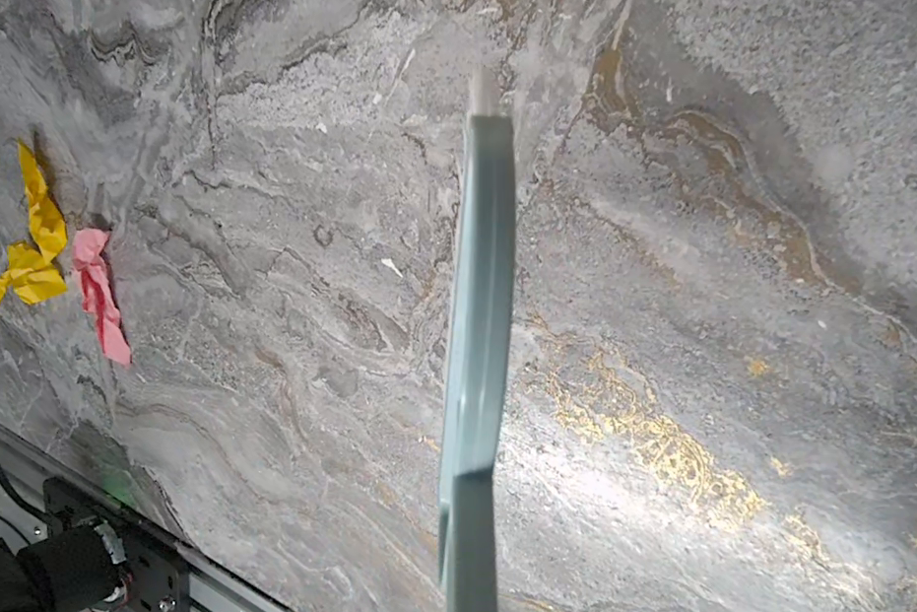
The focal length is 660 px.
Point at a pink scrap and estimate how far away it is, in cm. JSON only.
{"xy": [90, 241], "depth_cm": 48.2}
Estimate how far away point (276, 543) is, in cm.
45.9
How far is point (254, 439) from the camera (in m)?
0.448
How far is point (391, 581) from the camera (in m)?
0.405
